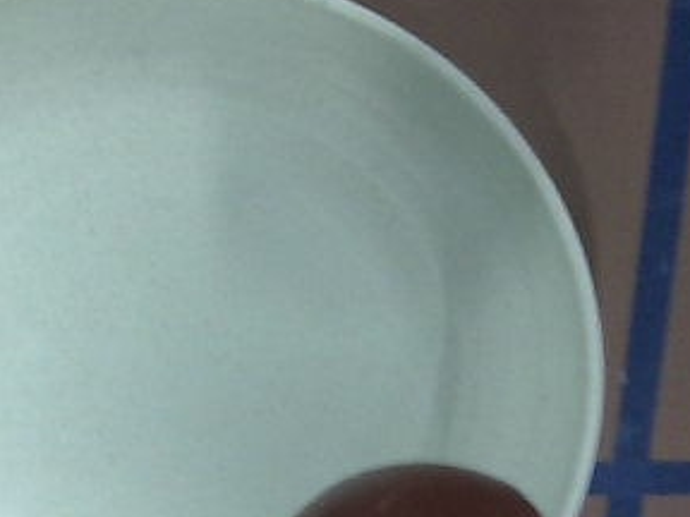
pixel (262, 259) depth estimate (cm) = 26
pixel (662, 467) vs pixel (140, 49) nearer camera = pixel (140, 49)
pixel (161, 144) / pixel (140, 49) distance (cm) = 2
